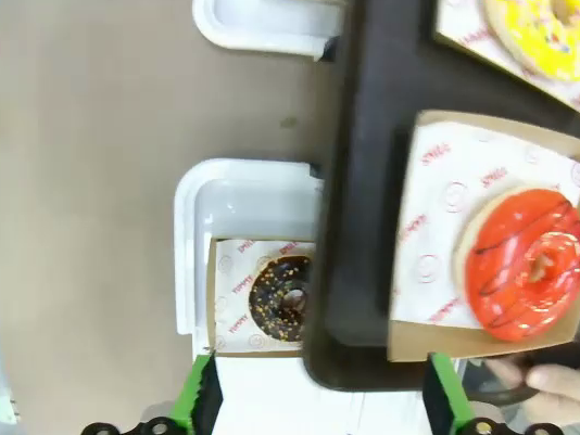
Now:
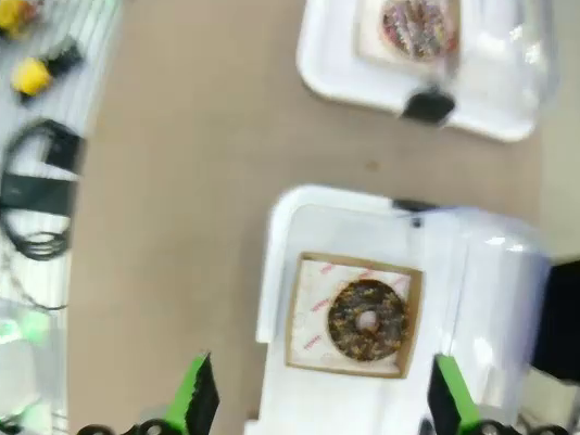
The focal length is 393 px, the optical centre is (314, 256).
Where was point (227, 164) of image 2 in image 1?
[119, 142]
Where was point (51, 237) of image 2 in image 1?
out of view
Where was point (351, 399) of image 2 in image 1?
[286, 373]
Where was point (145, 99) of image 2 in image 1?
[23, 81]
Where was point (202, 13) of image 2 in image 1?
out of view
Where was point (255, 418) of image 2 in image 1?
hidden
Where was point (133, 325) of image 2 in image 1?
[57, 327]
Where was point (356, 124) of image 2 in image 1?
[265, 75]
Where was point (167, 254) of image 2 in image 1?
[74, 250]
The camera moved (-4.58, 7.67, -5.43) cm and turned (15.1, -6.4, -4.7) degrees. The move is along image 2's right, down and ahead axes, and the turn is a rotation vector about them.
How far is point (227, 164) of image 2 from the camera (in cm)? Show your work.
In image 1: (119, 142)
Lens distortion: too large to triangulate
Depth by eye ≈ 43.9 cm
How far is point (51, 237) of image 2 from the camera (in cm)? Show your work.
In image 1: out of view, so can't triangulate
Depth by eye ≈ 55.7 cm
